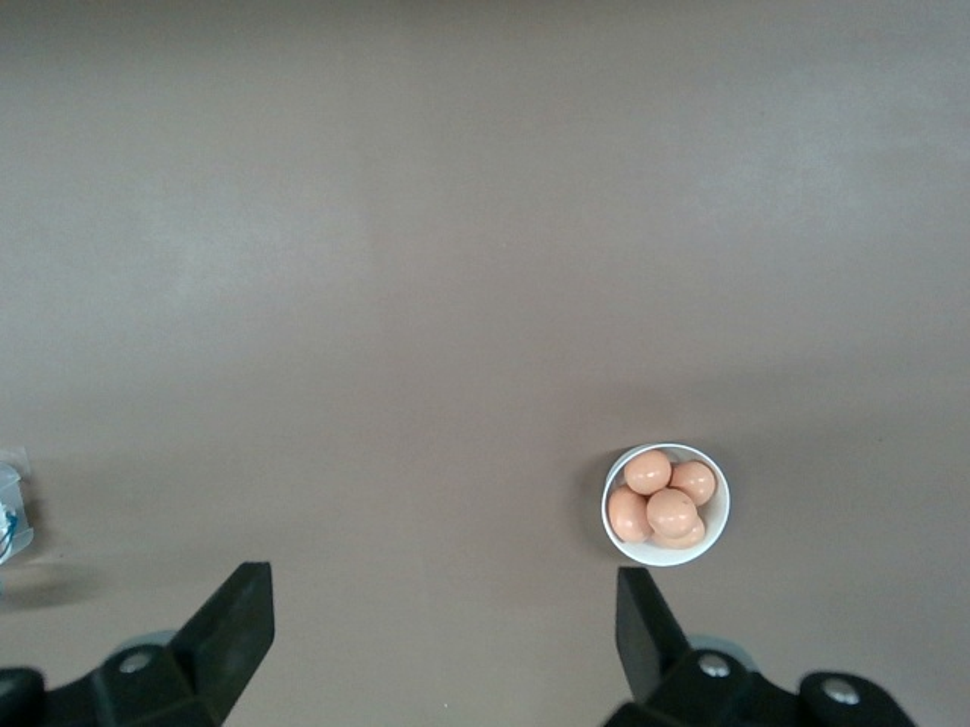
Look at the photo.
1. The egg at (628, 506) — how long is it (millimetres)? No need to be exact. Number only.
50
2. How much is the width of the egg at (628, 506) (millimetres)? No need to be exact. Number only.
35
